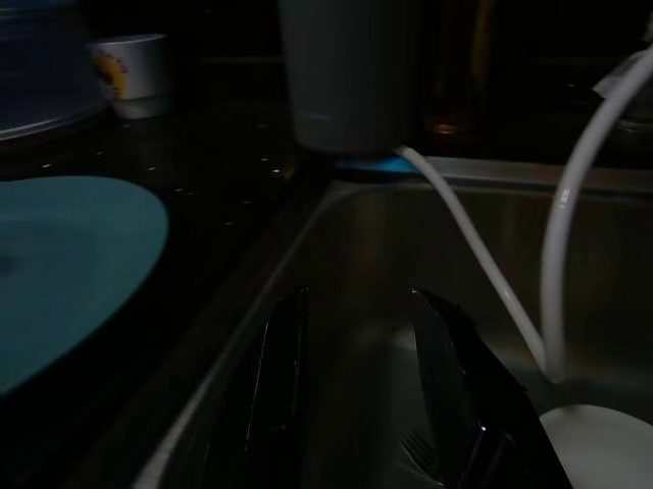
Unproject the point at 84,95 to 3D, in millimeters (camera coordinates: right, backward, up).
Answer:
(-266, -450, 156)

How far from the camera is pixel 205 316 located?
202 millimetres

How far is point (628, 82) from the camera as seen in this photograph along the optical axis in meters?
0.207

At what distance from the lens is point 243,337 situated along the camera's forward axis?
22.1 centimetres

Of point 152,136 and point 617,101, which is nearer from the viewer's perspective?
point 617,101

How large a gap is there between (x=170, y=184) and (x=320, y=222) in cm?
11.8

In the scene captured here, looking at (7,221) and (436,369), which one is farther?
(7,221)

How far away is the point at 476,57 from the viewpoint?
13.43 inches

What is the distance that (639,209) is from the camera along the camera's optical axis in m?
0.323

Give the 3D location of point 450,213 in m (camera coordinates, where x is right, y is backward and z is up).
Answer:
(0.109, -0.360, 0.021)

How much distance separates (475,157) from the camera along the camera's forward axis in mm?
359

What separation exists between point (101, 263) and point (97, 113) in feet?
1.116

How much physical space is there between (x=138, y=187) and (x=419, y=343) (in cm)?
22.1

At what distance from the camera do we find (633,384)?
1.253 ft

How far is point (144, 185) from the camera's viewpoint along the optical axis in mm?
311

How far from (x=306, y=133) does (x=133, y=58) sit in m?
0.234

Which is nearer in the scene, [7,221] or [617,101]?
[617,101]

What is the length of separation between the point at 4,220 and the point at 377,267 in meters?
0.278

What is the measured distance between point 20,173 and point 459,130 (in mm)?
387

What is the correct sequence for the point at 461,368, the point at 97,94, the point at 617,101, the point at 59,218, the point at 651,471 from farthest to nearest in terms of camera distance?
the point at 97,94, the point at 651,471, the point at 59,218, the point at 617,101, the point at 461,368

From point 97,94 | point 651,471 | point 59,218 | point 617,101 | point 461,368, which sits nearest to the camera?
point 461,368

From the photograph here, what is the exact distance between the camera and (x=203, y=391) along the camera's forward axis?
0.611 ft

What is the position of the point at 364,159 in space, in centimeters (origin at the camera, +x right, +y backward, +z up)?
(3.5, -37.0, 7.0)
